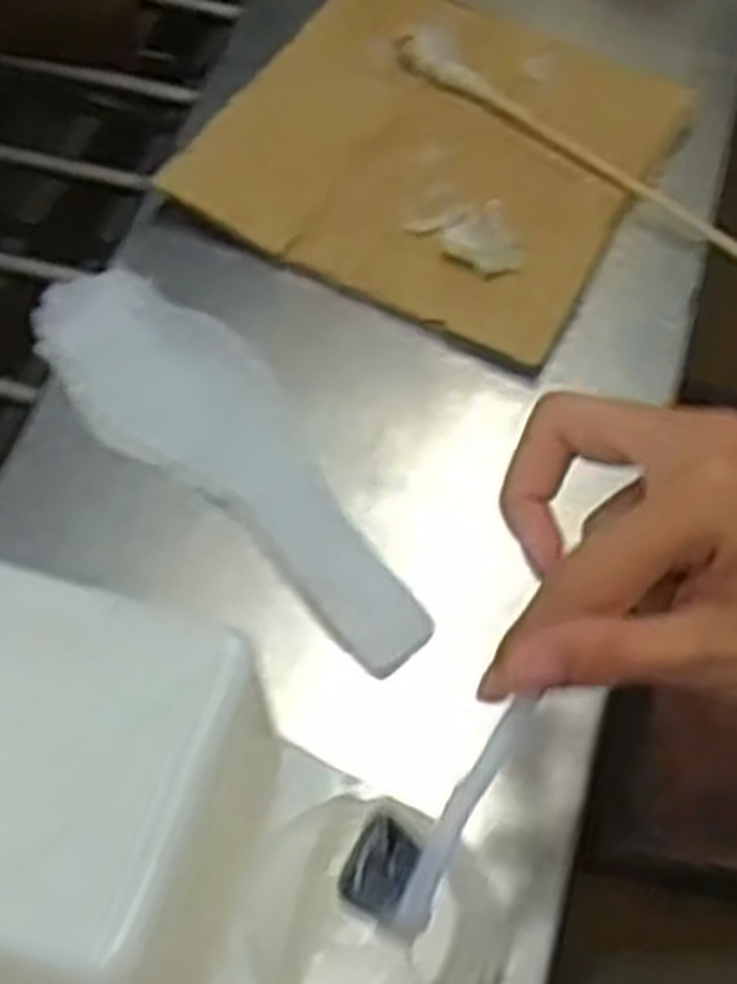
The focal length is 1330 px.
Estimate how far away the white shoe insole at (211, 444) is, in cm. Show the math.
Endpoints: (46, 292), (433, 624)
Real size ≈ 19.0 cm
Size in pixels = √((433 − 46)² + (624 − 292)²) = 510 px
Depth = focal length × real size ÷ size in pixels = 1330 × 19.0 ÷ 510 = 49.5 cm
